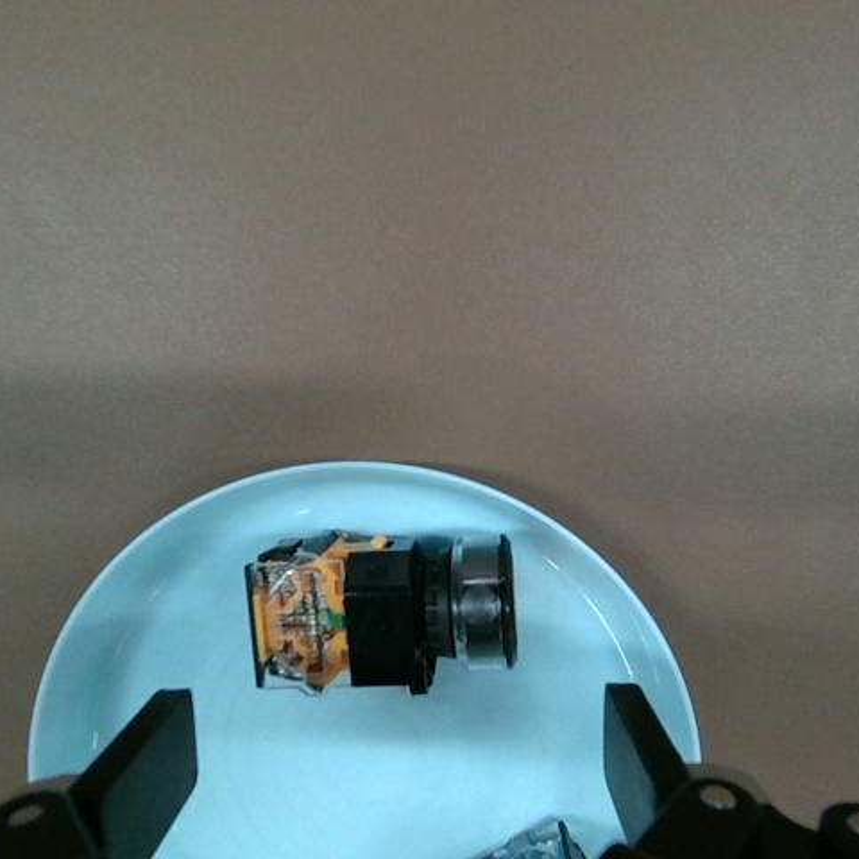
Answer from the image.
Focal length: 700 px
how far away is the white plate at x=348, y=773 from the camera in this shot About 8.2 in from the camera.
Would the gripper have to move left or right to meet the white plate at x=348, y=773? Easy: left.
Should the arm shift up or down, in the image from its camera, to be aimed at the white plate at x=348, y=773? The gripper should go down.
